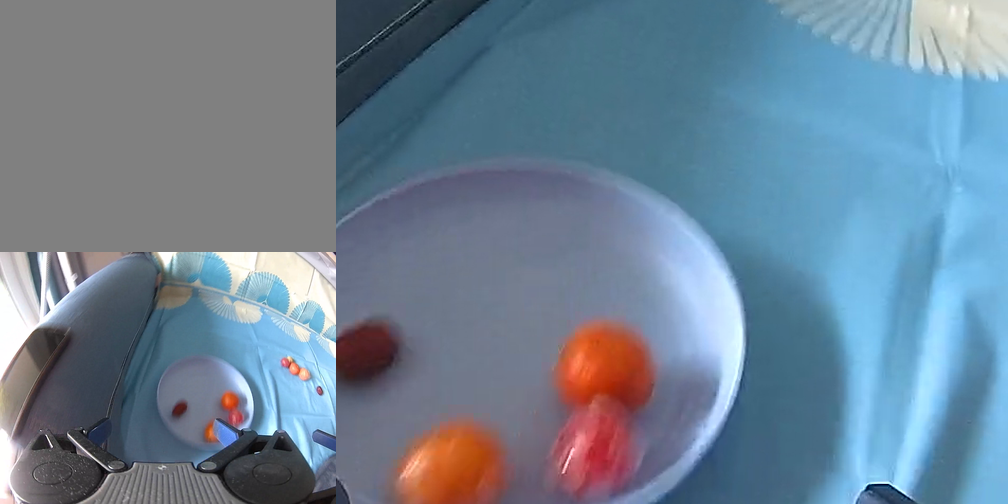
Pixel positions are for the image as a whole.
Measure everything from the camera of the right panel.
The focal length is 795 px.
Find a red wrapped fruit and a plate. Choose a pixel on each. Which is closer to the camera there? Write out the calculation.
Red wrapped fruit: pixel (594, 445), depth ≈ 27.4 cm
Plate: pixel (504, 217), depth ≈ 37.1 cm
Depths: 27.4 < 37.1
Answer: red wrapped fruit
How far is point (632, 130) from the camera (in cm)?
43.7
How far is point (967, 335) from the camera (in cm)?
33.7
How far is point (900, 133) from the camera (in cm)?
43.5
